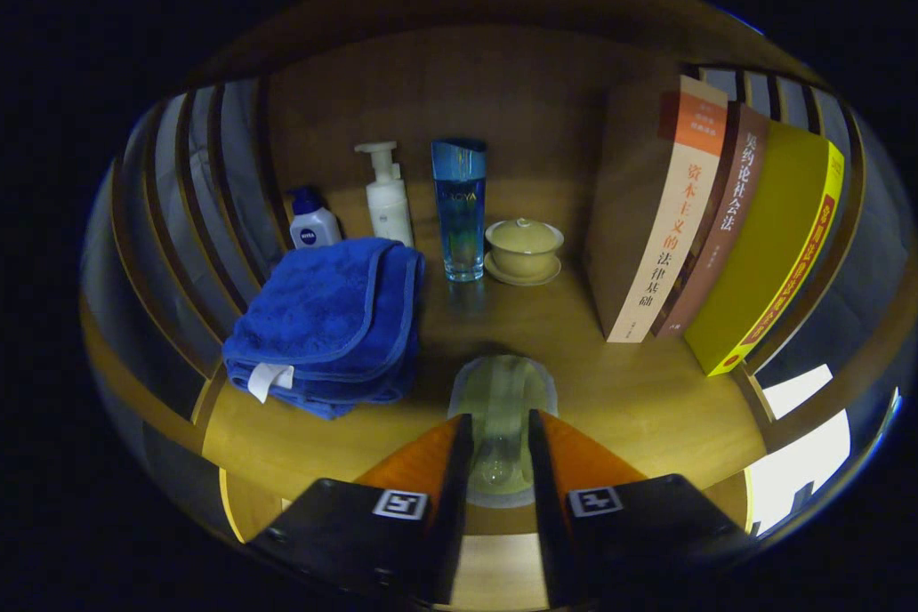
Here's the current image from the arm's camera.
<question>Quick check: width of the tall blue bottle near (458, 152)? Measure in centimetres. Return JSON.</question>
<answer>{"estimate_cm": 4.6}</answer>
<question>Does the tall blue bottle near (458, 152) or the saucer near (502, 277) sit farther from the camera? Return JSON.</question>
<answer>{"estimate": "saucer"}</answer>
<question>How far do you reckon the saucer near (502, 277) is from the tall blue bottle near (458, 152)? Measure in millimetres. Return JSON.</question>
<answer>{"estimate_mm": 160}</answer>
